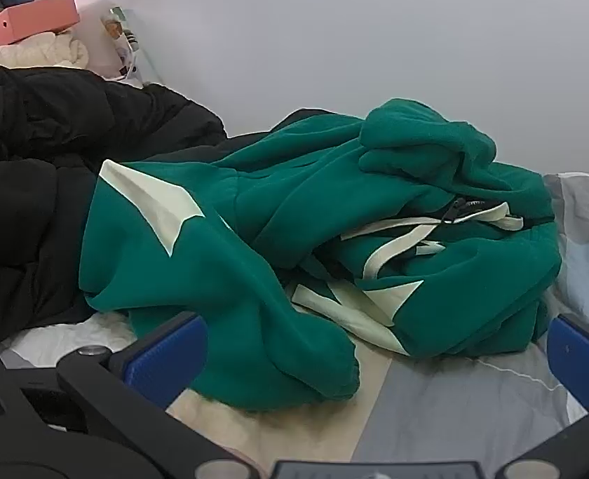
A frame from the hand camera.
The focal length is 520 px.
[request] depth of the crumpled green hoodie located at (322, 241)
[reply] about 47.9 cm
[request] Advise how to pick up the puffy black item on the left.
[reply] Pinch a fold and lift gently.
[request] Which one is more in the foreground, the surface at (178, 268) or the surface at (235, 151)?
[reply] the surface at (178, 268)
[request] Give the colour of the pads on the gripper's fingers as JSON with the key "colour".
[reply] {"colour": "blue"}
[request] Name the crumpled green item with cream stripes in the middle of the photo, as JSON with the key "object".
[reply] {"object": "hooded jacket"}
